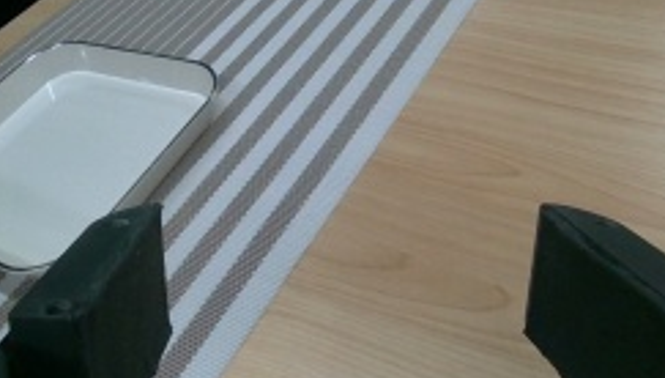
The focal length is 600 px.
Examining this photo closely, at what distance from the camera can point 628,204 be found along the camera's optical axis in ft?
0.804

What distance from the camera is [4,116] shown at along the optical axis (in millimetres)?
358

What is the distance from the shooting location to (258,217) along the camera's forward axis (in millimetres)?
272

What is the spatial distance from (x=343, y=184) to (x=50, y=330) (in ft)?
0.709

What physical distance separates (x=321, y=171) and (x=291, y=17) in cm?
14.2

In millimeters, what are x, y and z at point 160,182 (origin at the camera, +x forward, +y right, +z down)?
(295, -87, -3)

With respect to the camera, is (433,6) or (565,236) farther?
(433,6)

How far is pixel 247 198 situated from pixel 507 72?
148 mm

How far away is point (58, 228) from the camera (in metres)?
0.288

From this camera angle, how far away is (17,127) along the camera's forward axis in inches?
13.85

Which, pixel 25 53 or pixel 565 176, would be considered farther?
pixel 25 53

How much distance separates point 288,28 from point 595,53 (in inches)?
6.90

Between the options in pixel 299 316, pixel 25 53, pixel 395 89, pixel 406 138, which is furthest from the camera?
pixel 25 53

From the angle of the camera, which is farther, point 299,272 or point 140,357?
point 299,272

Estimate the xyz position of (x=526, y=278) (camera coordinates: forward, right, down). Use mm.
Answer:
(230, 74, 34)

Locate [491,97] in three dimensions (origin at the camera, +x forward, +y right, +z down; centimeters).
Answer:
(30.2, 7.8, -4.5)

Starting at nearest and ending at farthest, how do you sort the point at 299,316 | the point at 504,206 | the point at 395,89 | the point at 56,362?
the point at 56,362
the point at 299,316
the point at 504,206
the point at 395,89

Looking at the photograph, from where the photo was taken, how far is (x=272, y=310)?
238mm

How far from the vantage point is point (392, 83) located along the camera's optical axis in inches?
12.65

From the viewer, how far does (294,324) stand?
23.1 centimetres

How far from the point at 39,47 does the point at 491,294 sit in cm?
35.5

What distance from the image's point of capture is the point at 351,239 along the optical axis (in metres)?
0.255

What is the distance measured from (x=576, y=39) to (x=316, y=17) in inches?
6.00
